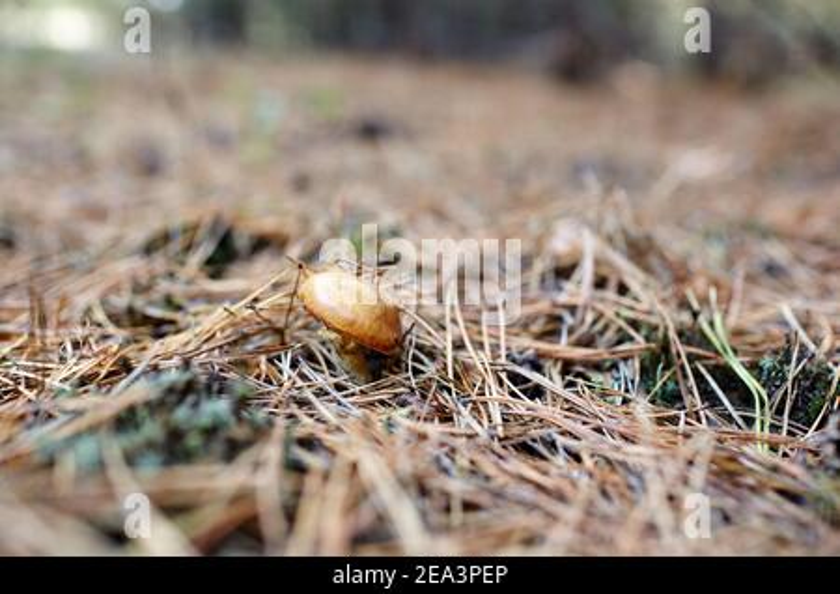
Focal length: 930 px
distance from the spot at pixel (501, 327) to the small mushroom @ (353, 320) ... 92 millimeters
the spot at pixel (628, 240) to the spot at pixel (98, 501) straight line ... 294 millimeters
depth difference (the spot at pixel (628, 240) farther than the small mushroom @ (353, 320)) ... 147 millimeters
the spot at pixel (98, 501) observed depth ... 255 millimeters
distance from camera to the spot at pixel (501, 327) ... 387 millimeters
